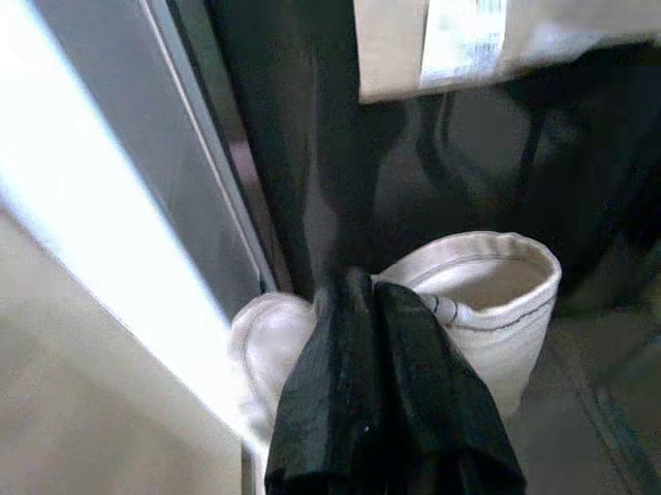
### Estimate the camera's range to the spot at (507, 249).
~12.2 centimeters

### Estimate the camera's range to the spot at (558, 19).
~35.5 centimeters

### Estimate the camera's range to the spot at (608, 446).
~72.8 centimeters

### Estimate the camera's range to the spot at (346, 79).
~40.1 centimeters

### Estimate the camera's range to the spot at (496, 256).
~12.3 centimeters

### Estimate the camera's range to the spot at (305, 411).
~6.2 centimeters

